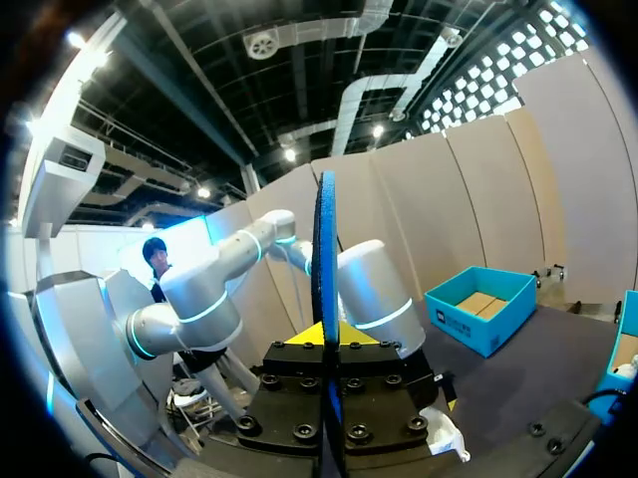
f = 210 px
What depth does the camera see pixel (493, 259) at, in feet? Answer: 5.7 feet
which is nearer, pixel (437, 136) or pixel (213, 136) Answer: Pixel (437, 136)
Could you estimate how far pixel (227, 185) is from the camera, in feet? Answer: 20.3 feet
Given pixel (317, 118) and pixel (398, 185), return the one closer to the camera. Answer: Pixel (398, 185)
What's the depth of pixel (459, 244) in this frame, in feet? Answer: 6.0 feet
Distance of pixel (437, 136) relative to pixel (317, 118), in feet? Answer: 14.6 feet
